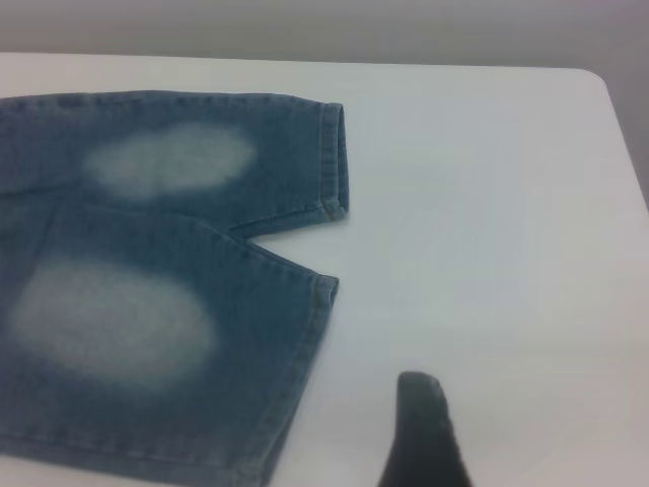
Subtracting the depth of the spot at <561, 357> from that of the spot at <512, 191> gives 11.5 centimetres.
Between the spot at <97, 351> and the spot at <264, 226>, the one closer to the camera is the spot at <97, 351>.
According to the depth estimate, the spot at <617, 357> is 49.2 centimetres from the camera.
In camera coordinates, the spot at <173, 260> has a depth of 54.8 centimetres.
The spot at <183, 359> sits 49.0 centimetres from the camera.
